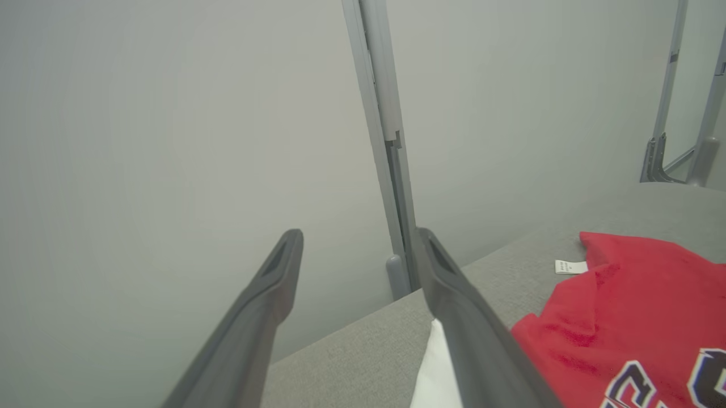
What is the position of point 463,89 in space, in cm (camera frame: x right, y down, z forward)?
(19.7, -25.0, 54.3)

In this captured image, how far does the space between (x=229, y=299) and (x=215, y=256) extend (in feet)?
0.28

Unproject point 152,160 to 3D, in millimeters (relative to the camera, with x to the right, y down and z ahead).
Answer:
(-290, -77, 374)

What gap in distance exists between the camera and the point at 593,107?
2.329 ft

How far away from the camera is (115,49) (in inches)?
12.56

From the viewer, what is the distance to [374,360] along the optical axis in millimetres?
261

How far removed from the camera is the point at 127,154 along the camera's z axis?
1.178 feet

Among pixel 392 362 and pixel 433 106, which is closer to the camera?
pixel 392 362

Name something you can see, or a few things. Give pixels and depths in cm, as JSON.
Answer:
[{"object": "metal post", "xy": [380, 113], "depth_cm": 50.7}, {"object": "wall", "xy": [169, 113], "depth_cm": 36.6}]

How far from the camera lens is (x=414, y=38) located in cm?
47.4

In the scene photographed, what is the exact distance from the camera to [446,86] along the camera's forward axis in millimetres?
527

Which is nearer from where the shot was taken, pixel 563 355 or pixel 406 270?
pixel 563 355

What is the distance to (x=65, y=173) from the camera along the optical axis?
33.5 cm

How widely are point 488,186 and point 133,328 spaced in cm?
74.8

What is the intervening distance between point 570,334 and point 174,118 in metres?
0.50

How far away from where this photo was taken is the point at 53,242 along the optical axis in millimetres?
350

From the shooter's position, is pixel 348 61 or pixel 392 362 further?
pixel 348 61

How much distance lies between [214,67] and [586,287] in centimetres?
50.0
